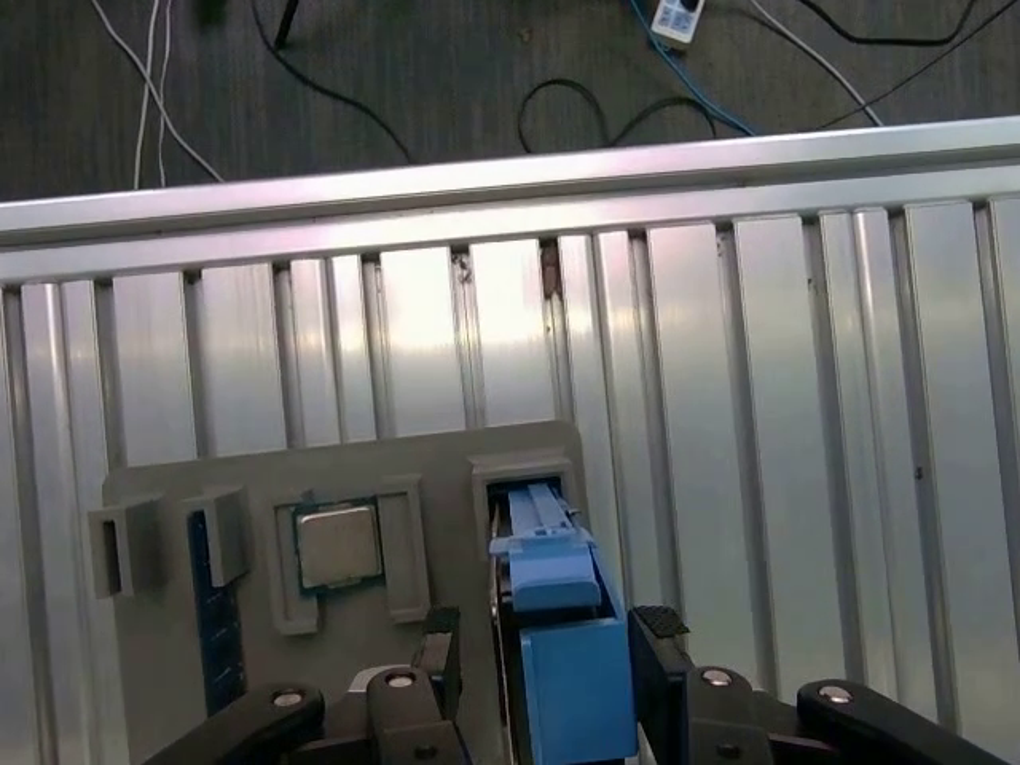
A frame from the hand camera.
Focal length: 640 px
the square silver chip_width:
0.031 m
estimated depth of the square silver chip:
0.260 m
